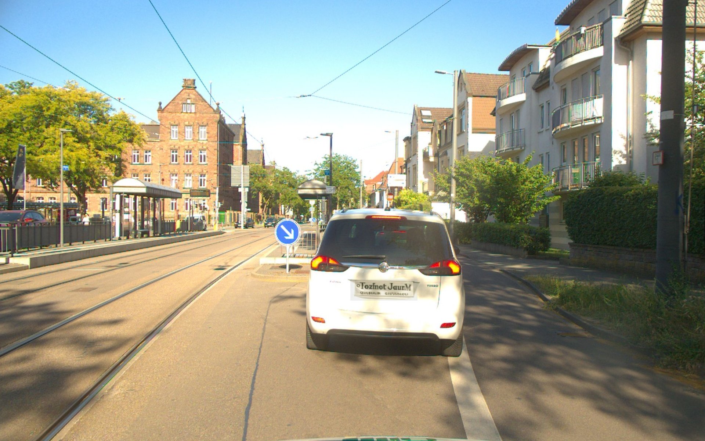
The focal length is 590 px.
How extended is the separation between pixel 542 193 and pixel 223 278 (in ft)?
65.7

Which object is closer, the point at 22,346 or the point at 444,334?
the point at 444,334

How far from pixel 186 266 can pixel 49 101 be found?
1610 inches

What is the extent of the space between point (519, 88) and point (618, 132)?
14.7 meters

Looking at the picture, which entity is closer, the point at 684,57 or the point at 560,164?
the point at 684,57

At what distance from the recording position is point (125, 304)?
10.5m

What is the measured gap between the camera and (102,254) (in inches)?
898

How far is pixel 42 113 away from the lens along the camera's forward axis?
52771 millimetres

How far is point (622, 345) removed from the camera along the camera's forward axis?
7.75m

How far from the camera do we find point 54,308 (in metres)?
10.1

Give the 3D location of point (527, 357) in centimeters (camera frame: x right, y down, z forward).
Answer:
(199, 157, 696)

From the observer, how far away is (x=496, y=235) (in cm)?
2692

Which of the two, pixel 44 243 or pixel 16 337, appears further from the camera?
pixel 44 243

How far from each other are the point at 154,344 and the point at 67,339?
1.23m

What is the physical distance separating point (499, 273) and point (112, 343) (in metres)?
12.6

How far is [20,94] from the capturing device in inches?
2262

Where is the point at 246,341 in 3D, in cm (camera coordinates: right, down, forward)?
(-140, 148, 741)

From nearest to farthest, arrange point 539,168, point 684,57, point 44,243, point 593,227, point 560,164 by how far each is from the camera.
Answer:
point 684,57 → point 593,227 → point 44,243 → point 539,168 → point 560,164

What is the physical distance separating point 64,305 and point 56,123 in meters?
49.2

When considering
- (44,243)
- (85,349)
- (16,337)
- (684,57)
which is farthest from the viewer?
(44,243)

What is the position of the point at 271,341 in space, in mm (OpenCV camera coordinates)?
(-1088, 1489, 7467)

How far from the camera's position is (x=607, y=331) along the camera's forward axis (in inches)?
333

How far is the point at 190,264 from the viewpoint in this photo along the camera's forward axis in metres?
19.2
